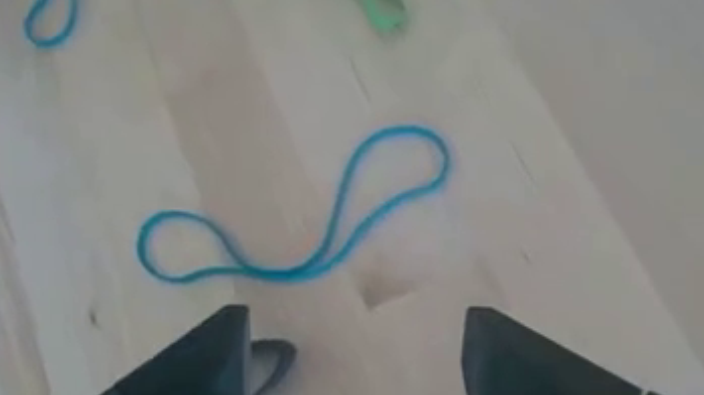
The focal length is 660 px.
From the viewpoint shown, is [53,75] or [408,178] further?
[53,75]

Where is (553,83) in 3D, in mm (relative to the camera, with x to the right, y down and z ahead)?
(77, -43, 262)

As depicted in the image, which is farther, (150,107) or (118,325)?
(150,107)

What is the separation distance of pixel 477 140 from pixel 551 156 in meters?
0.028

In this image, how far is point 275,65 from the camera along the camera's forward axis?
0.291 meters

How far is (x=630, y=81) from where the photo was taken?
256 millimetres

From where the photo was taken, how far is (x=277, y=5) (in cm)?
29.9

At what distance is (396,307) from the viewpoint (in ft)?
0.816

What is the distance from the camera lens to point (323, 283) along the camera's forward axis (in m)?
0.257

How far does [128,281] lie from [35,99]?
0.363ft

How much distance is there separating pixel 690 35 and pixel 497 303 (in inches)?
4.84

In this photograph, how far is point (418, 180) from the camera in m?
0.262

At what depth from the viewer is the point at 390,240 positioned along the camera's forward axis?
10.12 inches

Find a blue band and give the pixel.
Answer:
(287, 273)

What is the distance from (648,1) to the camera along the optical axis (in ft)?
0.865

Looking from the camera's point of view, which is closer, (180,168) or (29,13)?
(180,168)

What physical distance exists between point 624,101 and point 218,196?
163 mm

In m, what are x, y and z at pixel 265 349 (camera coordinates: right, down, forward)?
(-0.034, 0.060, 0.252)
